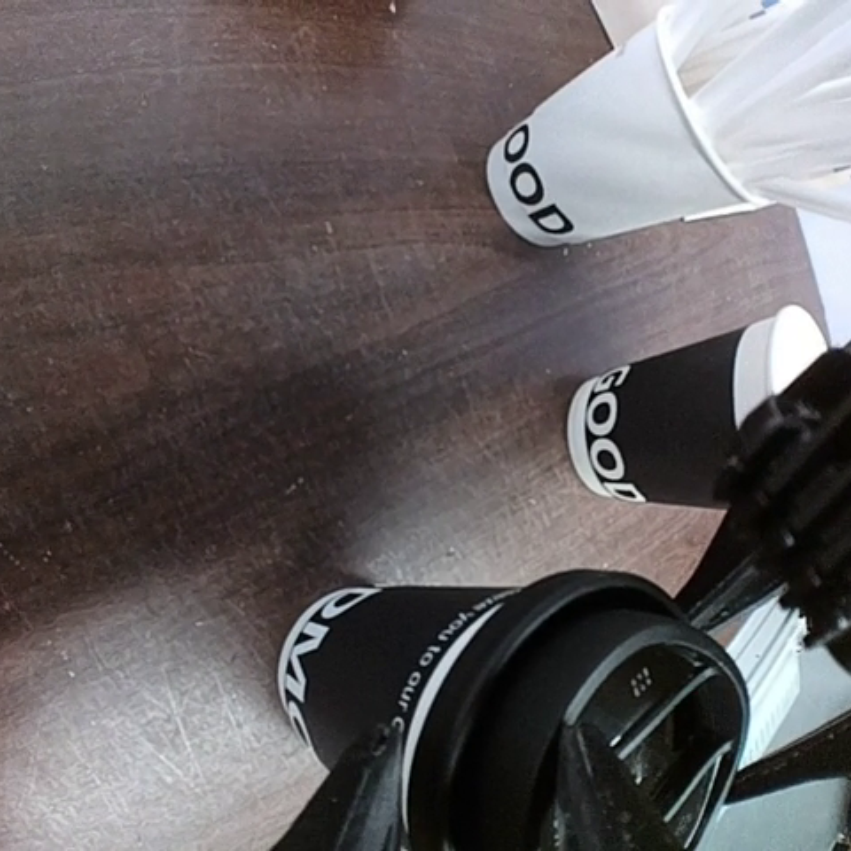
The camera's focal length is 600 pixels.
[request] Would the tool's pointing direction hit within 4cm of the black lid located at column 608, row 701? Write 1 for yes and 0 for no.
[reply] 1
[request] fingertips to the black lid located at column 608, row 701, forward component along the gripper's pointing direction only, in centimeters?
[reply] 1.1cm
